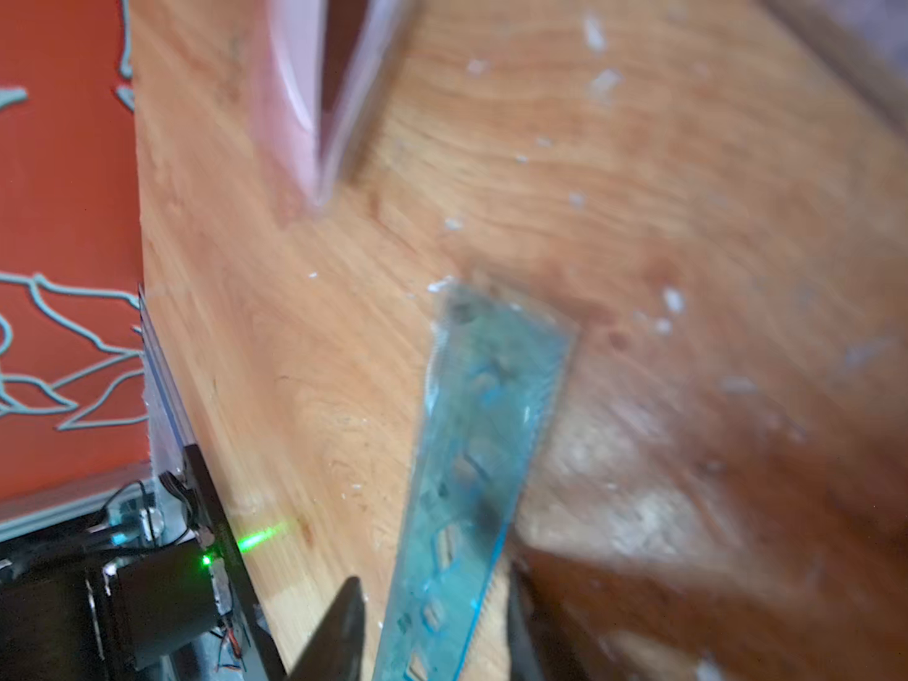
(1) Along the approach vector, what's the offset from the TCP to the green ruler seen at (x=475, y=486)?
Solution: Roughly 1.7 centimeters.
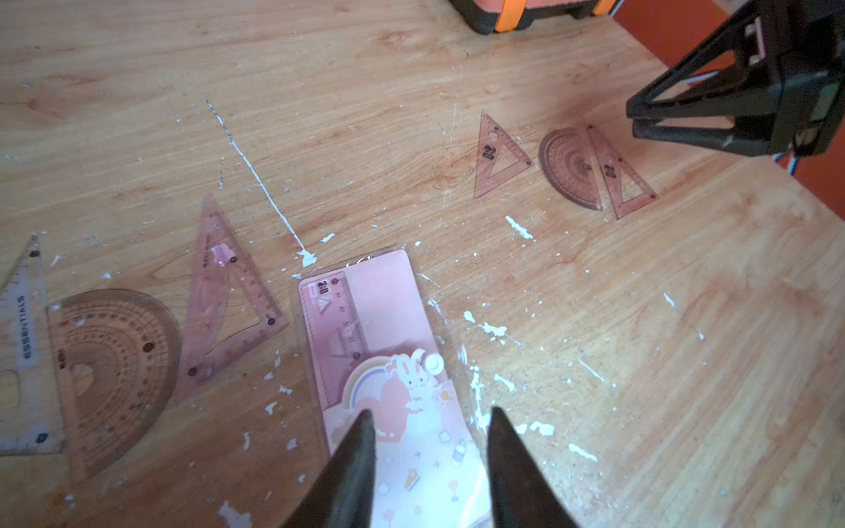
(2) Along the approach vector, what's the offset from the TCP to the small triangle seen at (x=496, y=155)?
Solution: Roughly 24.2 centimeters.
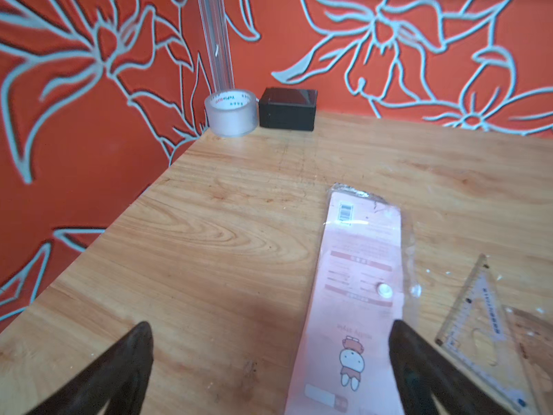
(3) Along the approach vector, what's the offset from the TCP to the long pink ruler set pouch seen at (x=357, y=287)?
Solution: Roughly 9.6 centimeters.
